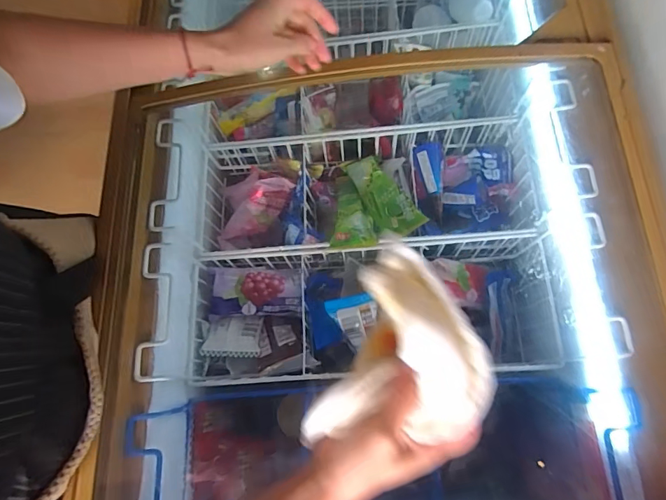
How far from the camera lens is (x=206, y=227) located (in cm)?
69.6

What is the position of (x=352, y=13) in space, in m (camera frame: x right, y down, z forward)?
(0.042, -0.498, 0.883)

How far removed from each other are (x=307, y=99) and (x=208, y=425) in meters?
0.554

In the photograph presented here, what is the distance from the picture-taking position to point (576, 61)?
499 mm

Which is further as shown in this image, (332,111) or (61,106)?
(332,111)

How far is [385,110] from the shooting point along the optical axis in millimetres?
789

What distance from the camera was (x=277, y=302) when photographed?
68.4 centimetres

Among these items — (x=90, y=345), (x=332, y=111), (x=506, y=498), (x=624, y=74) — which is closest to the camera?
(x=90, y=345)

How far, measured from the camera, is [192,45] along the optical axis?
1.306ft

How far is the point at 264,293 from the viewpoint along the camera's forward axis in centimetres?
68.2

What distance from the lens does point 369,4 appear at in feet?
2.830

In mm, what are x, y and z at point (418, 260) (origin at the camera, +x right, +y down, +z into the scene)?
(66, 8, 315)

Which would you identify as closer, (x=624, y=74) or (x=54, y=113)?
(x=54, y=113)

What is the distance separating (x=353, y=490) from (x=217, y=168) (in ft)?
1.985

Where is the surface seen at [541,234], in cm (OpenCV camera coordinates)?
(29.3, -2.1, 57.3)

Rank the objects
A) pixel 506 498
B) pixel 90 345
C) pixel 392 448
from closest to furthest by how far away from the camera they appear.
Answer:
1. pixel 392 448
2. pixel 90 345
3. pixel 506 498

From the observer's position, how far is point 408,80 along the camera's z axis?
73.8cm

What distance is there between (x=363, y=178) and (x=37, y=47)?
462 mm

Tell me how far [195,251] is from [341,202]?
0.802 feet

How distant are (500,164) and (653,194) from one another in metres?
0.233

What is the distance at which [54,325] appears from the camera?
39.3cm

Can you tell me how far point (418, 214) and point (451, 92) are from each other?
0.962 feet

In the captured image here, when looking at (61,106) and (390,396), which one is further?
(61,106)
